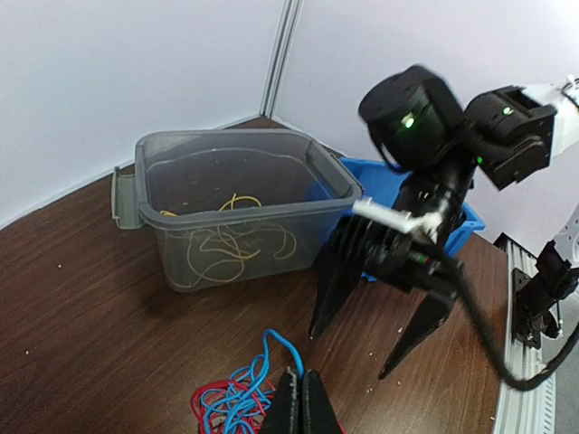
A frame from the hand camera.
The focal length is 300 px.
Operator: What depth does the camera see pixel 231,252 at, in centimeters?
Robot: 31.1 cm
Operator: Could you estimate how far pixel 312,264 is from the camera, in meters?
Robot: 0.413 m
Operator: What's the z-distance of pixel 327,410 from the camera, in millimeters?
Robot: 67 mm
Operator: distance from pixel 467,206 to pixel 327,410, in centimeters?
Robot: 46.9 cm
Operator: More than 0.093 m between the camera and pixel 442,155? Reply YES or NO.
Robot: YES
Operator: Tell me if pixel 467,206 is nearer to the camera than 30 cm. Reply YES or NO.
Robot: NO
